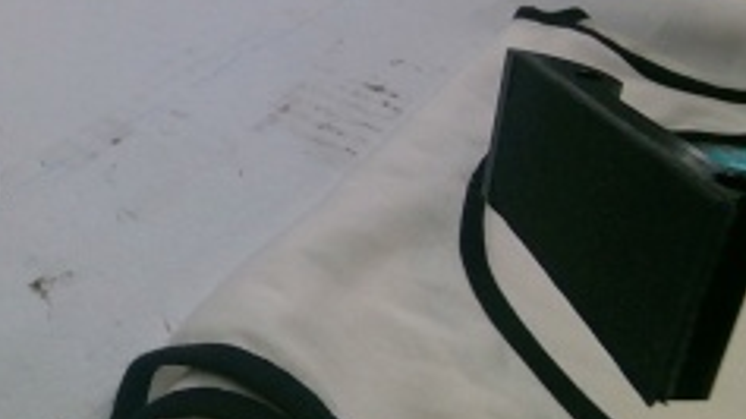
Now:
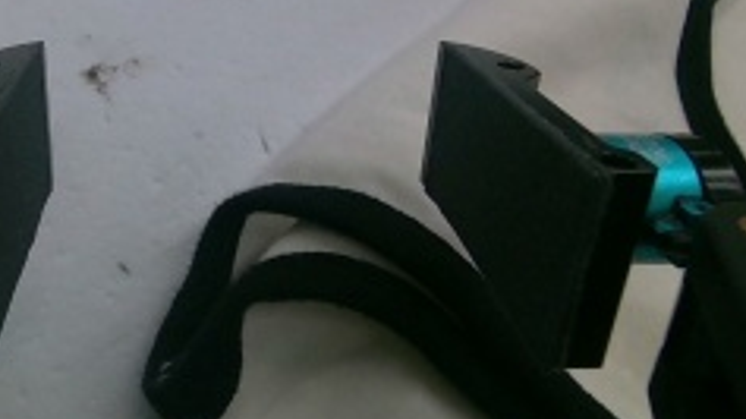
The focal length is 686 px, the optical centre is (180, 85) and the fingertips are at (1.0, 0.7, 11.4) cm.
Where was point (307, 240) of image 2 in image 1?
[199, 380]
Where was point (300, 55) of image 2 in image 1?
[191, 258]
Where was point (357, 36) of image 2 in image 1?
[232, 241]
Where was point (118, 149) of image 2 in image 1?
[57, 338]
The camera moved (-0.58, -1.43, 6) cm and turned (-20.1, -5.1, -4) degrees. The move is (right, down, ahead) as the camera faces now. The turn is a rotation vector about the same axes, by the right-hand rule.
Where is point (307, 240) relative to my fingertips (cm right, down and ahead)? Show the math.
Same point in image 1: (199, 380)
Lens distortion: small
Corrected for the turn = (199, 380) rotated by (20.1, 5.1, 4) degrees = (246, 126)
Disparity in y = 126 - 240 = -114 px
Pixels from centre = 126 - 85 = 41 px
Depth = (focal length * move down - pixels from centre * move ahead) / disparity = (686 * (-1.43) - 41 * 6) / (-114) = (-980.98 - 246) / (-114) = -1226.98 / (-114) = 10.8 cm
Right of the camera = (x - centre x) * depth / focal length = (307 - 180) * 10.8 / 686 = 2.0 cm
Down from the camera = (y - centre y) * depth / focal length = (240 - 85) * 10.8 / 686 = 2.4 cm
Offset = (right, down, depth) - fingertips = (2.0, 2.4, 10.8) - (1.0, 0.7, 11.4) = (1.0, 1.7, -0.6) cm
Between the fingers? maybe
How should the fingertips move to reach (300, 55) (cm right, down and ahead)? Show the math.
Same point in image 1: (191, 258)
Lens distortion: small
Corrected for the turn = (191, 258) rotated by (20.1, 5.1, 4) degrees = (248, 16)
Disparity in x = 248 - 300 = -52 px
Pixels from centre = 248 - 180 = 68 px
Depth = (focal length * move right - pixels from centre * move ahead) / disparity = (686 * (-0.58) - 68 * 6) / (-52) = (-397.88 - 408) / (-52) = -805.88 / (-52) = 15.5 cm
Right of the camera = (x - centre x) * depth / focal length = (300 - 180) * 15.5 / 686 = 2.7 cm
Down from the camera = (y - centre y) * depth / focal length = (55 - 85) * 15.5 / 686 = -0.7 cm
Offset = (right, down, depth) - fingertips = (2.7, -0.7, 15.5) - (1.0, 0.7, 11.4) = (1.7, -1.4, 4.1) cm
Between the fingers? no
